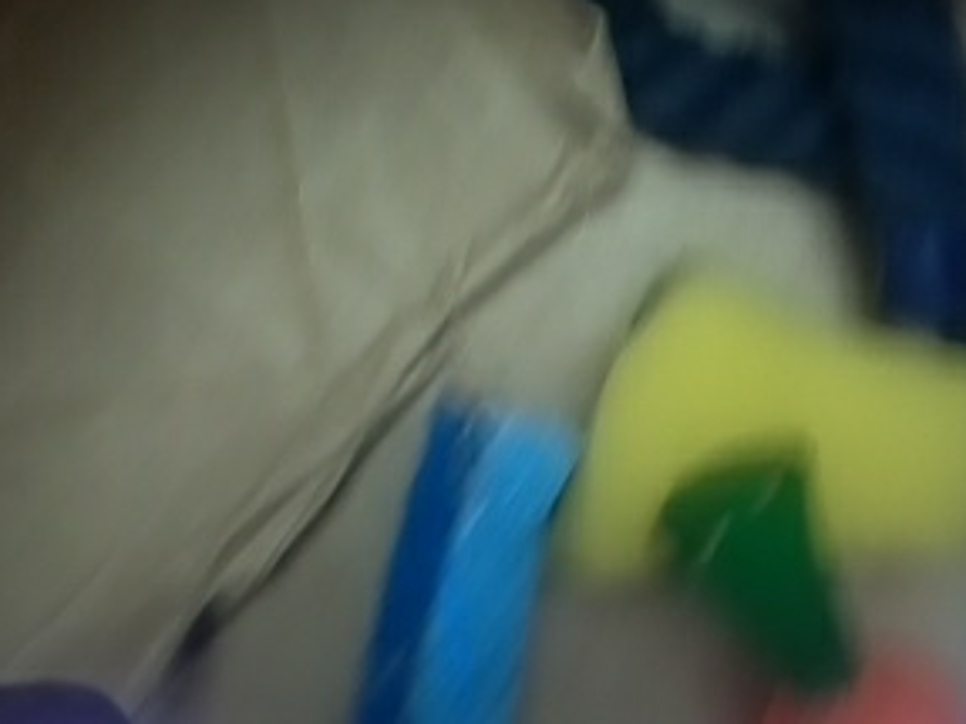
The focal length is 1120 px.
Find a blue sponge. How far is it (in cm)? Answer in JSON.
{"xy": [449, 648], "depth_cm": 14.7}
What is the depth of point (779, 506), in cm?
13.2
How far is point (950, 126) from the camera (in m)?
0.143
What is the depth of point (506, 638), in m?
0.149
